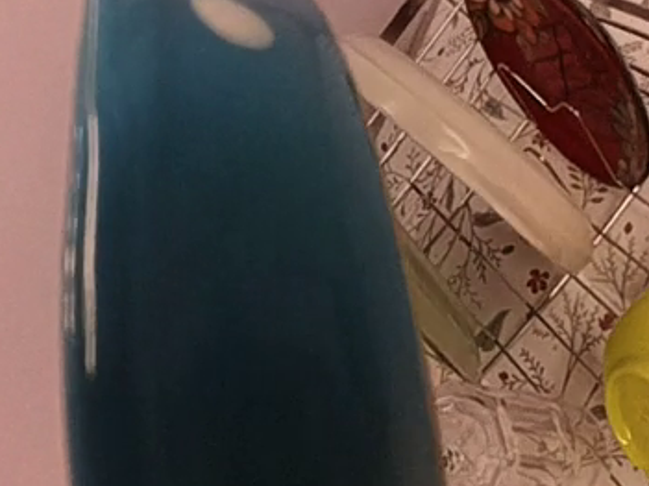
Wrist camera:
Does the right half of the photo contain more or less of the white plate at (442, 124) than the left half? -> more
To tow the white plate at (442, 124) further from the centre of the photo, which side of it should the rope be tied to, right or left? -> right
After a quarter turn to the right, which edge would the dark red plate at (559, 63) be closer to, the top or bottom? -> bottom
